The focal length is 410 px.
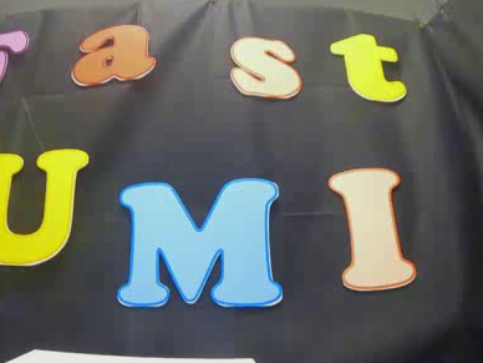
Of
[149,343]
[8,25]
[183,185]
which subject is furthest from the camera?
[8,25]

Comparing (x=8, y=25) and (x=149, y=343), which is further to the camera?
(x=8, y=25)

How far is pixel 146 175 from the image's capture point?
87.8cm

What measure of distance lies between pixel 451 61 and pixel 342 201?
2.096ft

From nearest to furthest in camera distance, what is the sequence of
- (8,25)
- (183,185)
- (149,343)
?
1. (149,343)
2. (183,185)
3. (8,25)

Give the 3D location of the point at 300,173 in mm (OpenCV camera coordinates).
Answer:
(130, -25, 892)

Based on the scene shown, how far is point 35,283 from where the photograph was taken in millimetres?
770

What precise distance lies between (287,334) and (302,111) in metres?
0.581

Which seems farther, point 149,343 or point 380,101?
point 380,101

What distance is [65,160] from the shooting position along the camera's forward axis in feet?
2.912

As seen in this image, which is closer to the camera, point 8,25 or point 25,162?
point 25,162

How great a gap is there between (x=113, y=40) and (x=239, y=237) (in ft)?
2.338

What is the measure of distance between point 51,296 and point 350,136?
2.588ft

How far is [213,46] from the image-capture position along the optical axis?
1043 mm

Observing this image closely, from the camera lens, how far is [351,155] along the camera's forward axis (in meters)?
0.916

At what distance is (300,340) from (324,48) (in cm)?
85.4

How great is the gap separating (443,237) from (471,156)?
26.4 cm

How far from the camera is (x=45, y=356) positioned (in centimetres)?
53.6

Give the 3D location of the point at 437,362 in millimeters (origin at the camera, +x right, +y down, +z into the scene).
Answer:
(425, 394, 696)

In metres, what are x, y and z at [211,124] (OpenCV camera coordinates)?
(-0.064, -0.154, 0.938)

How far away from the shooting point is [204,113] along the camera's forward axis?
0.950m

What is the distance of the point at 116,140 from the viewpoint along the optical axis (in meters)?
0.915

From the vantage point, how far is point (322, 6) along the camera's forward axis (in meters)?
1.165
